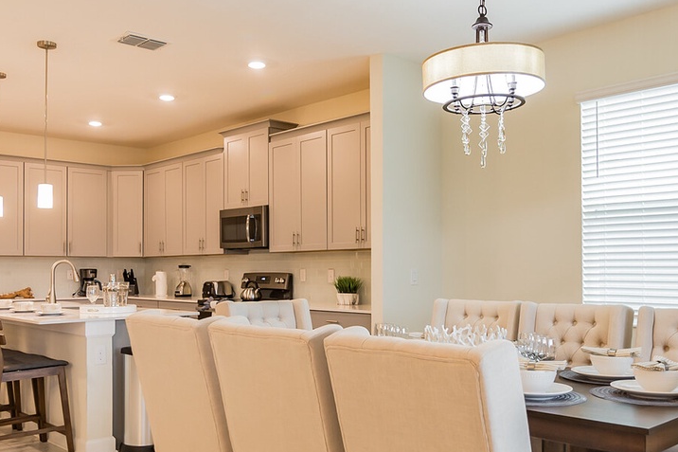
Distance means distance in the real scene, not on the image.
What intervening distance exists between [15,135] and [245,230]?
2.98m

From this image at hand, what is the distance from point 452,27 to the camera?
14.3 feet

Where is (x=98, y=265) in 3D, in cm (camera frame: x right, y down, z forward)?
(-274, 47, 782)

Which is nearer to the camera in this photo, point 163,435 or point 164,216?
point 163,435

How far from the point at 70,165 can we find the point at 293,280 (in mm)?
2906

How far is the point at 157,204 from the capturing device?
24.5 ft

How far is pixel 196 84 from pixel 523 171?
2594 millimetres

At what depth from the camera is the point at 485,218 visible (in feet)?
16.0

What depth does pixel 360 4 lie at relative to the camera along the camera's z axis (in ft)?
13.0

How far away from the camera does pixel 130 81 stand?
5370mm

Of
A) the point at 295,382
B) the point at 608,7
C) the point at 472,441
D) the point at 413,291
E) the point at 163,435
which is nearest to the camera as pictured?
the point at 472,441

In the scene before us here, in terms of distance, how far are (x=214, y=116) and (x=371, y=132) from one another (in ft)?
7.39

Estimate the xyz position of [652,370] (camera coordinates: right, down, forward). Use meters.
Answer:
(0.97, 0.45, 2.17)

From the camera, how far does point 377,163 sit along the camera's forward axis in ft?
15.7

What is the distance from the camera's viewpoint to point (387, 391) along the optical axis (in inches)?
64.5

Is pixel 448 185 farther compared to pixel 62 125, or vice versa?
pixel 62 125

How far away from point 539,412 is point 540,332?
58.0 inches

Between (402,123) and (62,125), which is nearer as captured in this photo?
(402,123)

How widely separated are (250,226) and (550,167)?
260cm

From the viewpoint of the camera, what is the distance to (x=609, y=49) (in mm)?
4343

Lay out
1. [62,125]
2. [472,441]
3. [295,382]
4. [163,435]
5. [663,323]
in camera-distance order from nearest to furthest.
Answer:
1. [472,441]
2. [295,382]
3. [163,435]
4. [663,323]
5. [62,125]

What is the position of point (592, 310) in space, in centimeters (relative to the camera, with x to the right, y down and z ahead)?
(118, 40, 329)

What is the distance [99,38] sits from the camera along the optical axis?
441cm
